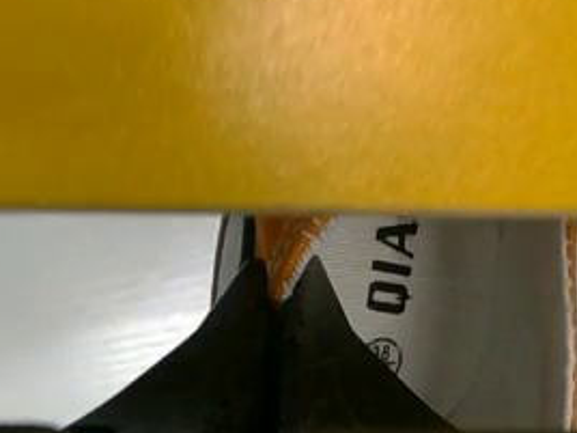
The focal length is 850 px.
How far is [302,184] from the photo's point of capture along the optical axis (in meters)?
0.07

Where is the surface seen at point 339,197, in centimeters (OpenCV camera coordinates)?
(0.4, -0.2, 6.5)

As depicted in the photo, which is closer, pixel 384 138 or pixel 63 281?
pixel 384 138

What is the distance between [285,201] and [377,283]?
0.324 feet

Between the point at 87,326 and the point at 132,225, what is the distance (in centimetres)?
4.3

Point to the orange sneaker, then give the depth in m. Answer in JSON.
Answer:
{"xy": [461, 298], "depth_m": 0.162}

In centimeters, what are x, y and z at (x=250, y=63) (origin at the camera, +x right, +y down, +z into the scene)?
(-0.3, -1.1, 6.3)

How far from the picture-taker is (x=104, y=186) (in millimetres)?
64

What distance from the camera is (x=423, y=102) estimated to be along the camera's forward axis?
6.4 centimetres

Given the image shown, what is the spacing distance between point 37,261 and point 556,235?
22.6 cm

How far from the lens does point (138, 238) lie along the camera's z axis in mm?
336

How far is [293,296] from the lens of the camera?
12.2 centimetres

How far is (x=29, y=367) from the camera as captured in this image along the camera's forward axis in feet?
1.08

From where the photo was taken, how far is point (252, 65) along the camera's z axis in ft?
0.21

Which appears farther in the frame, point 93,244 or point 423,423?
point 93,244

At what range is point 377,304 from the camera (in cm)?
16.2

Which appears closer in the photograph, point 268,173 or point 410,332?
point 268,173

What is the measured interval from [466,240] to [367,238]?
0.061 feet
